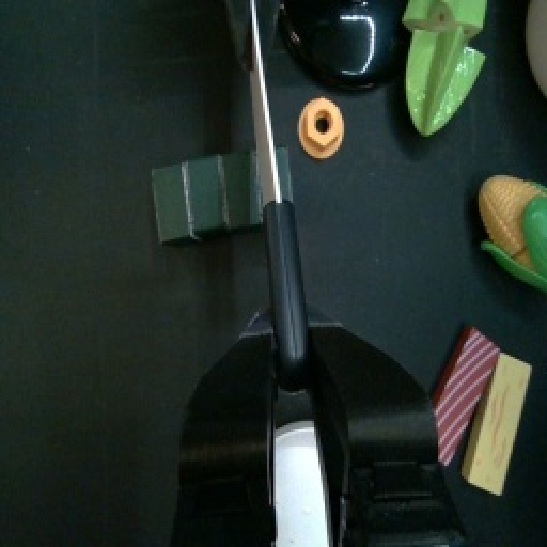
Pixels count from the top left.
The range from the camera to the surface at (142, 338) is 237 mm.
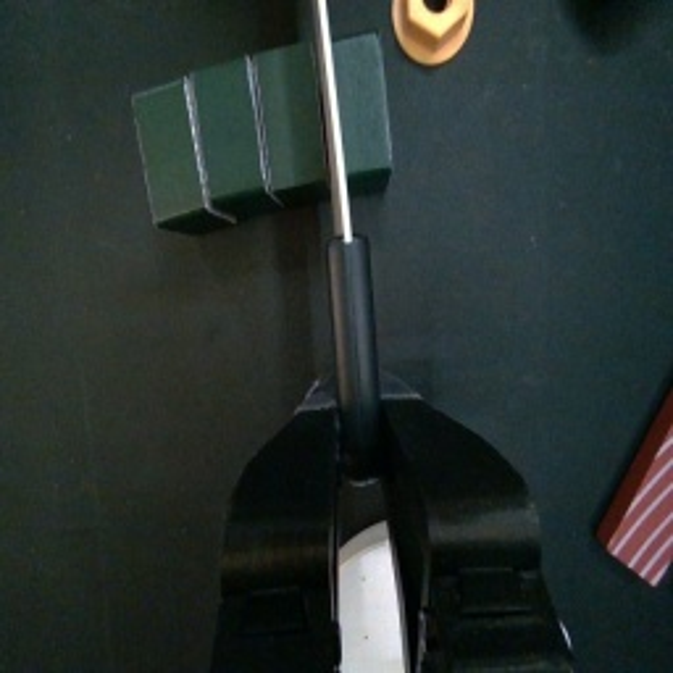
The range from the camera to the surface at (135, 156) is 177 mm.
